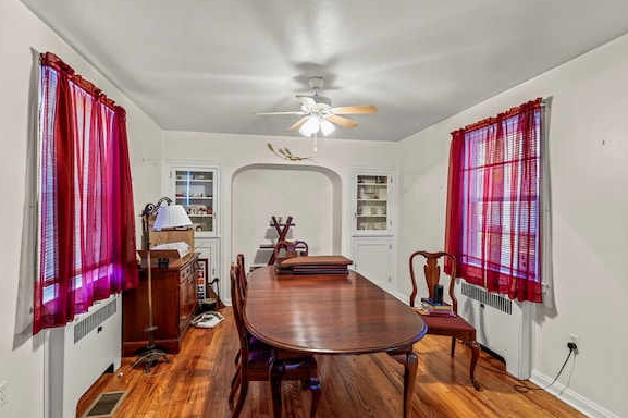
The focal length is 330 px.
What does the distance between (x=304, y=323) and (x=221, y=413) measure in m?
1.08

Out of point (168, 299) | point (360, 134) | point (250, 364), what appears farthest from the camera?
point (360, 134)

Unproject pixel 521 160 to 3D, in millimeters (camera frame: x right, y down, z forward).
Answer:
(1677, -390, 2635)

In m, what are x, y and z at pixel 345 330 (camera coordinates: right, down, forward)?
(0.16, 0.60, 1.60)

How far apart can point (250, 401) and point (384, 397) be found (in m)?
0.97

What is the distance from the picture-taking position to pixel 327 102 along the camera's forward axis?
2.61 m

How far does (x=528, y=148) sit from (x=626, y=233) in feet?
2.94

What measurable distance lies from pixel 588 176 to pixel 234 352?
10.6 ft

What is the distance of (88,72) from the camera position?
8.07 feet

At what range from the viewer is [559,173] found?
2.45 meters

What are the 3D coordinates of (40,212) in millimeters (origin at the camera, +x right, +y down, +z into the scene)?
(-1507, 22, 1820)

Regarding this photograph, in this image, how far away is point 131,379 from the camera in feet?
8.61

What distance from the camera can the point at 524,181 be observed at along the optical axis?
2.60 meters

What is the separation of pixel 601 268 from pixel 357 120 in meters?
2.63

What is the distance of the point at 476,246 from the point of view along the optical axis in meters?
3.25

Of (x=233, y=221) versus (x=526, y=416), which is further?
(x=233, y=221)

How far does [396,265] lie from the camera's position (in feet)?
16.7

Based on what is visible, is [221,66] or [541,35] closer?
[541,35]

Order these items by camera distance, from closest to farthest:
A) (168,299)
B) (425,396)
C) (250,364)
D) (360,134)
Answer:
(250,364) < (425,396) < (168,299) < (360,134)

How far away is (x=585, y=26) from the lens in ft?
6.30

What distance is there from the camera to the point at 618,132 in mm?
2060

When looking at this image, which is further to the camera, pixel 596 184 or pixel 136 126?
pixel 136 126

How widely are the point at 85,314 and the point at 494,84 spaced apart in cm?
364
